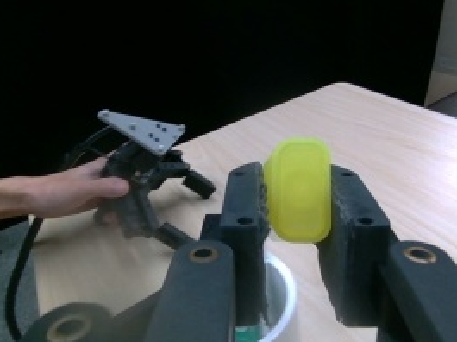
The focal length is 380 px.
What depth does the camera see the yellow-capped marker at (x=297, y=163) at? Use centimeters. About 9.4 cm
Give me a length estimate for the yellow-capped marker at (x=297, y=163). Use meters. About 0.025 m
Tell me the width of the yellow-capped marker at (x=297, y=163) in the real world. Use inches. About 0.6 in
